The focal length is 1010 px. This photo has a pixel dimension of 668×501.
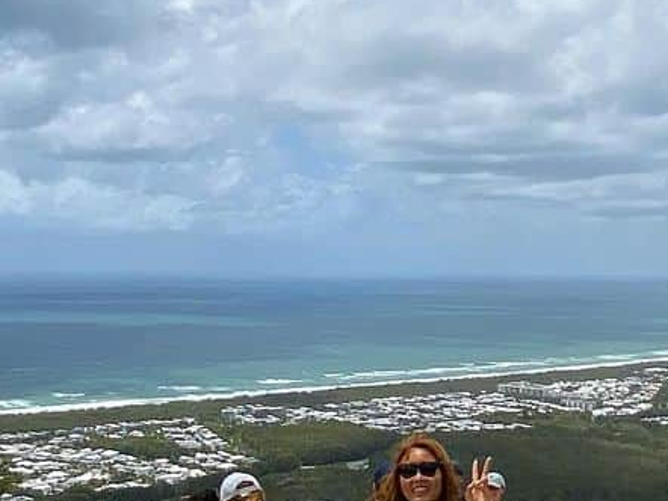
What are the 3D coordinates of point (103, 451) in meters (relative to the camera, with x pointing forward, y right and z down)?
(48.54, -10.93, 9.74)

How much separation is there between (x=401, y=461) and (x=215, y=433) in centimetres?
5333

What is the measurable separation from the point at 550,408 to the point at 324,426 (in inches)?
776

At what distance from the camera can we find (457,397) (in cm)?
7231

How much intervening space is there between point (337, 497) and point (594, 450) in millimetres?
22388

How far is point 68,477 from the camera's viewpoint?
136 ft

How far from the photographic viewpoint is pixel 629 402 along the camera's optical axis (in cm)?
7577

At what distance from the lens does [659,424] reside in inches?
2651

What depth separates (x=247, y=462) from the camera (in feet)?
159

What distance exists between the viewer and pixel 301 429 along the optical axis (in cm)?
5730

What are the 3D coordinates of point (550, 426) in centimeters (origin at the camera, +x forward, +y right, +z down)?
(6329, 1389, 1135)

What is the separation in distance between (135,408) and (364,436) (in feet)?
54.5

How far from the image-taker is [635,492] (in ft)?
157

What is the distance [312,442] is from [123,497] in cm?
1571

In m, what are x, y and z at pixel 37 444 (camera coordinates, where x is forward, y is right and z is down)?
(50.06, -14.46, 9.64)

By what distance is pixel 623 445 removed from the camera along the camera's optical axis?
5955cm

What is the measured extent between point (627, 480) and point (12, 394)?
42.4 metres

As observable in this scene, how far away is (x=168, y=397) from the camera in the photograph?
233 feet
